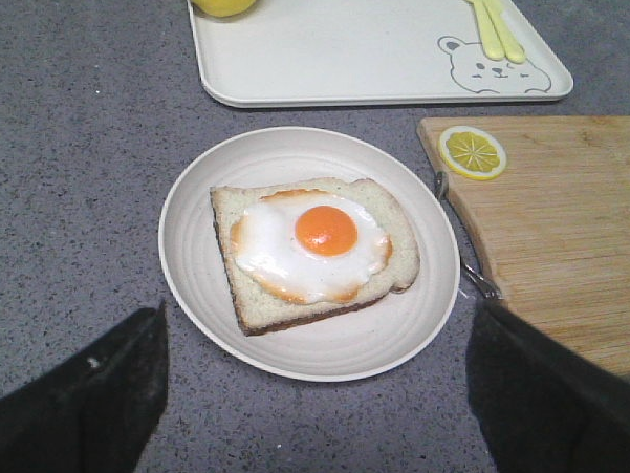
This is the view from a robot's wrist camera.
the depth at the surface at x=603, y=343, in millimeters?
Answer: Approximately 345 millimeters.
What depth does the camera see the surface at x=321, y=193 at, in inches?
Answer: Approximately 14 inches.
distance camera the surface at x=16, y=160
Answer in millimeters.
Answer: Approximately 358 millimeters.
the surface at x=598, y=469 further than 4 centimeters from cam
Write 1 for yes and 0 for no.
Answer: 1
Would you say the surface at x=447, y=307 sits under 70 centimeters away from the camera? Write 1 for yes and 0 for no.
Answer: 1
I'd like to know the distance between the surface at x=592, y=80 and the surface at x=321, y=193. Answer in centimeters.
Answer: Approximately 38 centimeters.
